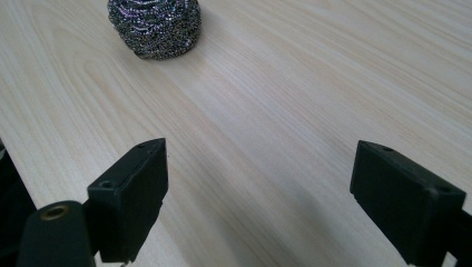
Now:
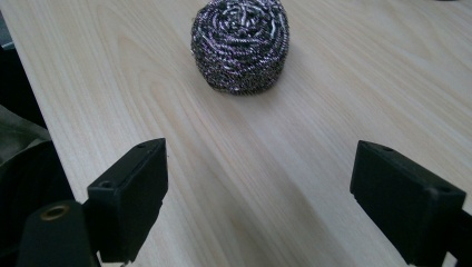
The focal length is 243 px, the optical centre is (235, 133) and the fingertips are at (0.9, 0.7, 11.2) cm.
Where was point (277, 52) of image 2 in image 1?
[181, 10]
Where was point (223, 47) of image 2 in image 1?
[131, 11]
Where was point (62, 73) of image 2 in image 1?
[1, 67]
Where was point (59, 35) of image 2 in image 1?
out of view
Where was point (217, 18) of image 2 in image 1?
out of view
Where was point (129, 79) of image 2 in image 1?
[65, 62]
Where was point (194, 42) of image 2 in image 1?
[110, 14]
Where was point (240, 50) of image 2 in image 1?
[146, 11]
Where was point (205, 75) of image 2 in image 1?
[128, 44]
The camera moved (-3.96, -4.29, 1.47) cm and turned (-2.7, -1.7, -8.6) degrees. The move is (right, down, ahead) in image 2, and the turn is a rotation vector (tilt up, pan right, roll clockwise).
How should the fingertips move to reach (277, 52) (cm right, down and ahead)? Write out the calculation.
In image 1: (181, 10)
Lens distortion: small
Corrected for the turn = (181, 10) rotated by (2.7, 1.7, 8.6) degrees = (207, -10)
Parallax in x = 207 - 277 = -70 px
Pixels from centre = 207 - 235 = -28 px
Depth = (focal length · move right - pixels from centre · move ahead) / parallax = (243 · (-3.96) - (-28) · 1.47) / (-70) = (-962.28 - (-41.16)) / (-70) = -921.12 / (-70) = 13.2 cm
Right of the camera = (x - centre x) · depth / focal length = (277 - 235) · 13.2 / 243 = 2.3 cm
Down from the camera = (y - centre y) · depth / focal length = (52 - 133) · 13.2 / 243 = -4.4 cm
Offset = (right, down, depth) - fingertips = (2.3, -4.4, 13.2) - (0.9, 0.7, 11.2) = (1.4, -5.1, 2.0) cm
If I closed now, would that point be between the fingertips? no
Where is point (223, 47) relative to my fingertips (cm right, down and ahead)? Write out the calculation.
In image 1: (131, 11)
Lens distortion: small
Corrected for the turn = (131, 11) rotated by (2.7, 1.7, 8.6) degrees = (157, -16)
Parallax in x = 157 - 223 = -66 px
Pixels from centre = 157 - 235 = -78 px
Depth = (focal length · move right - pixels from centre · move ahead) / parallax = (243 · (-3.96) - (-78) · 1.47) / (-66) = (-962.28 - (-114.66)) / (-66) = -847.62 / (-66) = 12.8 cm
Right of the camera = (x - centre x) · depth / focal length = (223 - 235) · 12.8 / 243 = -0.6 cm
Down from the camera = (y - centre y) · depth / focal length = (47 - 133) · 12.8 / 243 = -4.5 cm
Offset = (right, down, depth) - fingertips = (-0.6, -4.5, 12.8) - (0.9, 0.7, 11.2) = (-1.5, -5.2, 1.6) cm
If I closed now, would that point be between the fingertips? no
